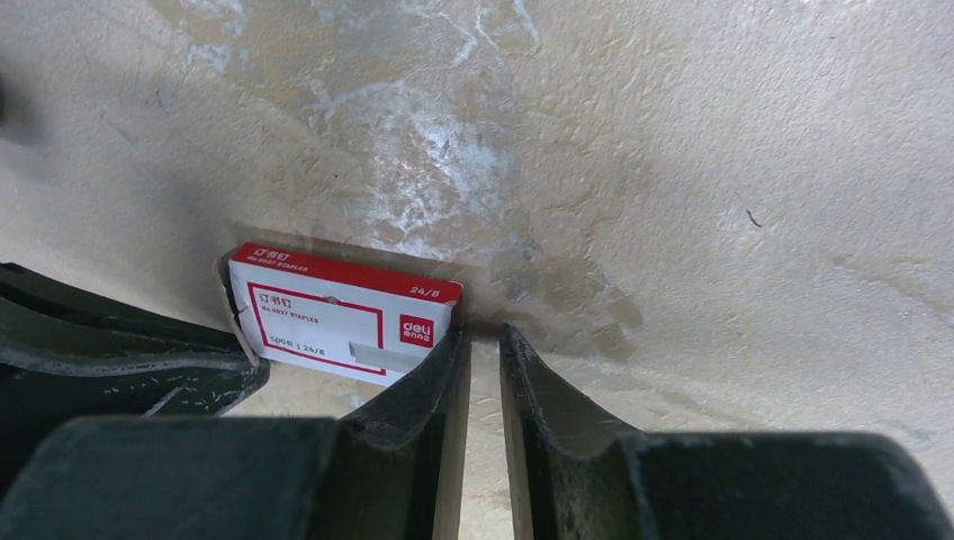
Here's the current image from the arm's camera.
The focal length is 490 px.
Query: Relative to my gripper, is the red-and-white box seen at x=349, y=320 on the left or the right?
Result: left
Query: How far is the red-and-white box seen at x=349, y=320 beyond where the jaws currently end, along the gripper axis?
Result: approx. 0.6 centimetres
